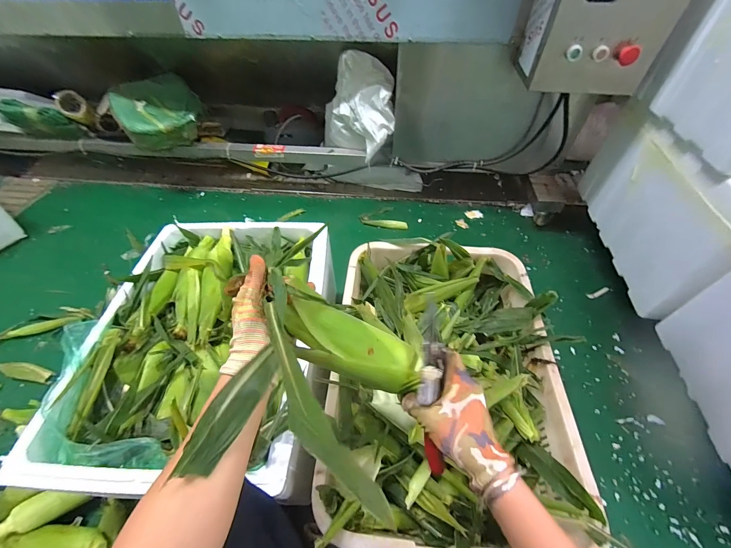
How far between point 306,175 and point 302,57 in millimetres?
488

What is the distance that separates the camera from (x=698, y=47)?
68.8 cm

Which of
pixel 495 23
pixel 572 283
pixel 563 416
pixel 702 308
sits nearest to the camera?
pixel 563 416

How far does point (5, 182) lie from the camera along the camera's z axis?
1.399 metres

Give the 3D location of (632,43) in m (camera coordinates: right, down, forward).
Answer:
(0.618, -0.534, 0.712)

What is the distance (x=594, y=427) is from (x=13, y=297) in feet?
6.120

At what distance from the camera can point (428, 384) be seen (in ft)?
1.107

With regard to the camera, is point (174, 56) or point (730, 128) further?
point (174, 56)

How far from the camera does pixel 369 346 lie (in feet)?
1.170

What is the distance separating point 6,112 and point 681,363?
2.377 m

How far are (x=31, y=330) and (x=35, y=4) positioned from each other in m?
1.033

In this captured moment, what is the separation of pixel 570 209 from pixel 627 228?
34.2 cm

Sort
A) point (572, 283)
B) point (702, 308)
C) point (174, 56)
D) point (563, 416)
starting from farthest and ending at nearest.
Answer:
point (174, 56), point (572, 283), point (702, 308), point (563, 416)

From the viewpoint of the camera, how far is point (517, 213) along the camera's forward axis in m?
1.318

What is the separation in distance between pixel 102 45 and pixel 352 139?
1091 millimetres

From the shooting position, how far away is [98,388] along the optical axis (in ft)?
1.928

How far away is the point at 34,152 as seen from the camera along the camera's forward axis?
147.4 cm

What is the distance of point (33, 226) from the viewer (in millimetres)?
1268

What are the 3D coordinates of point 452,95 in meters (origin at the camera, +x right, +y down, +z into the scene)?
(0.303, -0.620, 1.065)

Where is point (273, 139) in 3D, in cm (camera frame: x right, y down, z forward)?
(-43.2, -62.9, 144.1)

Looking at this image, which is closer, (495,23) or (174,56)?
(495,23)

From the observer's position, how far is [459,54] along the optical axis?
974 mm
